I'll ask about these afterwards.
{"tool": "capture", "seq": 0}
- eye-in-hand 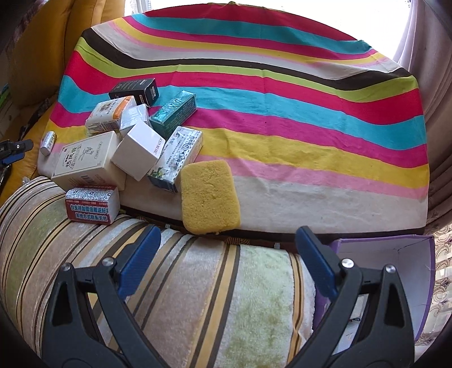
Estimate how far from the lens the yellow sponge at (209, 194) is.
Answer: 14.9 centimetres
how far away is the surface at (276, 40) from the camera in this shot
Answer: 40.8 centimetres
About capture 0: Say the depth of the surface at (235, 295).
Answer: 10.0 centimetres
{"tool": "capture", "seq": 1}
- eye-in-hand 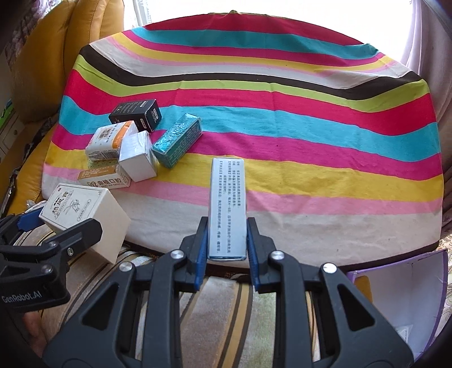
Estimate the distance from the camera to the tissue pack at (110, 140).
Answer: 18.2 centimetres
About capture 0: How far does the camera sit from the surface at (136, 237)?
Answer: 13.4 centimetres
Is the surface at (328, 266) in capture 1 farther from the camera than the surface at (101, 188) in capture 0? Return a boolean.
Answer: false
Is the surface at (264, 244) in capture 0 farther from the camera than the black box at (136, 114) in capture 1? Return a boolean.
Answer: false
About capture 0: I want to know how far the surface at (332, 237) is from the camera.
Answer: 16.2 centimetres
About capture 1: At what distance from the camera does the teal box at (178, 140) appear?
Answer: 19.4 centimetres
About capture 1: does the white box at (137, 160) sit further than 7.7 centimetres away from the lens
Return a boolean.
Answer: true
